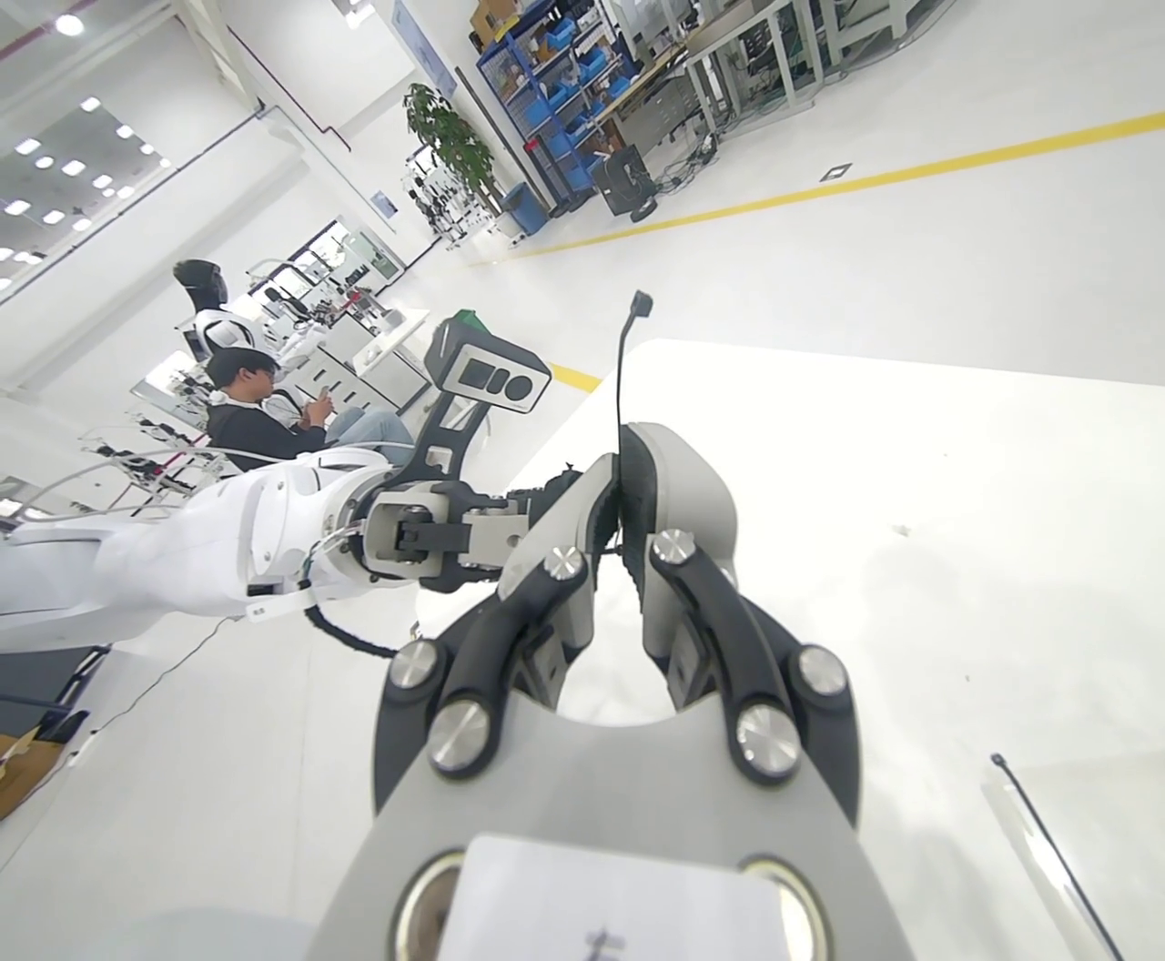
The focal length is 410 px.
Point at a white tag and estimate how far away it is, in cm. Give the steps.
Location: (528, 899)
Edge pixels: (454, 898), (779, 898)
Apparent size = 779 - 454 = 325 px
True size ≈ 3.6 cm
Depth = focal length · true size / apparent size = 410 · 3.6 / 325 = 4.5 cm
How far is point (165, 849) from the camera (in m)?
1.640
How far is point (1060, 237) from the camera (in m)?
1.184
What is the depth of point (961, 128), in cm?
174.9
